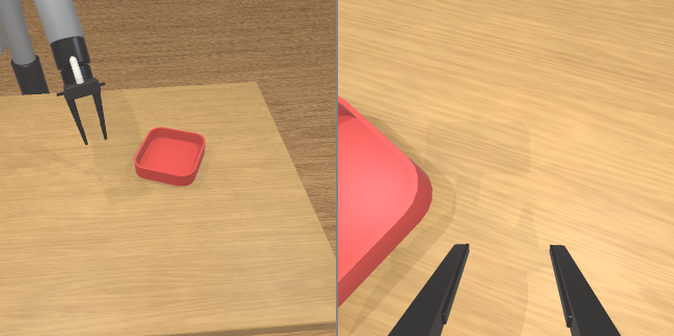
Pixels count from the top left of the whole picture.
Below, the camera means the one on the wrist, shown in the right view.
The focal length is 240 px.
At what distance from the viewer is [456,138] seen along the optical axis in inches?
8.56

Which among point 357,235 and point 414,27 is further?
point 414,27

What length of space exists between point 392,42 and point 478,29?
93mm

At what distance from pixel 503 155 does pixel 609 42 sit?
16.2cm

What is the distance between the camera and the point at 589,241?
0.604ft

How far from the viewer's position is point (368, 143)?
0.709 feet

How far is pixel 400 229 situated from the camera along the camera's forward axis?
0.174 metres

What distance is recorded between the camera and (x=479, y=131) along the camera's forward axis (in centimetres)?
21.9

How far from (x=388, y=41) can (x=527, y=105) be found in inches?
6.66

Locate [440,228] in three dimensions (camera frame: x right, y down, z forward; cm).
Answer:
(-5.2, 4.8, 19.2)

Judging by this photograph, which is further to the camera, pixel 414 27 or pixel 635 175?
pixel 414 27

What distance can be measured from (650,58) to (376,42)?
28.2 cm

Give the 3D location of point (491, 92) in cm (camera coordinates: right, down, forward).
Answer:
(-1.4, -7.2, 23.2)

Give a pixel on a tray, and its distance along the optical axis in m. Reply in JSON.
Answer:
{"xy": [340, 205], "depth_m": 0.198}

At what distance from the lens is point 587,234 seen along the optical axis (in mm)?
186

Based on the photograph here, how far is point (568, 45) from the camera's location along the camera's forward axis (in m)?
0.247

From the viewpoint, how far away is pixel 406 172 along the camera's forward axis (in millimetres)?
206
